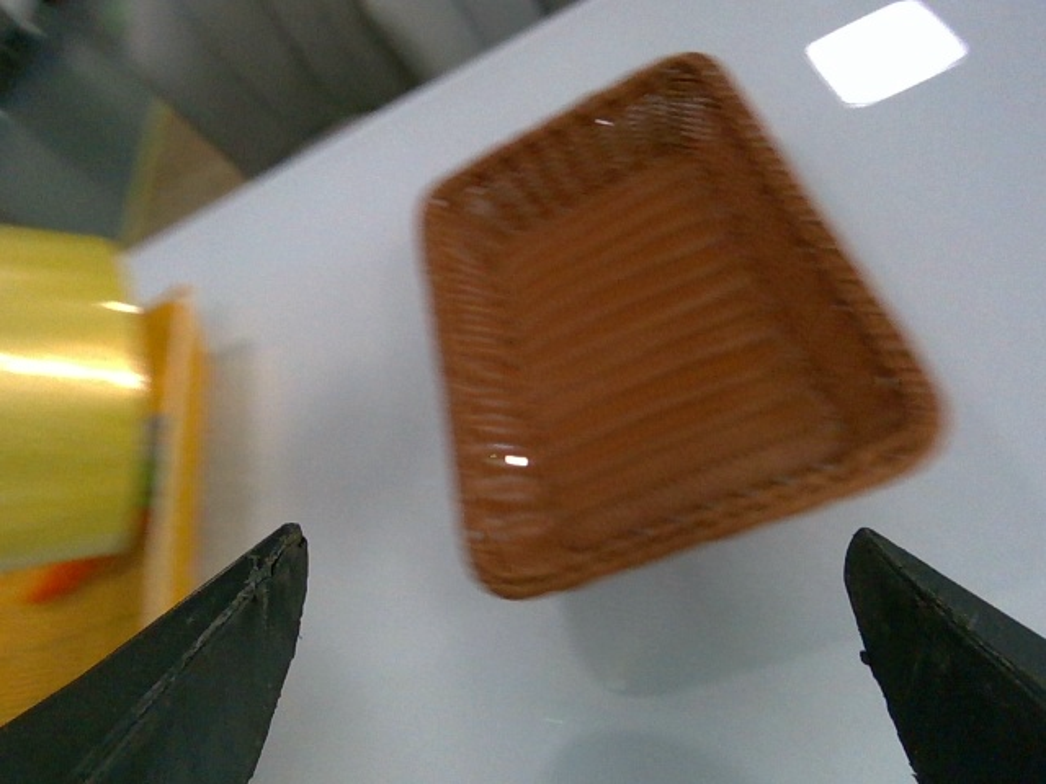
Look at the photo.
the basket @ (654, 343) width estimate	0.232 m
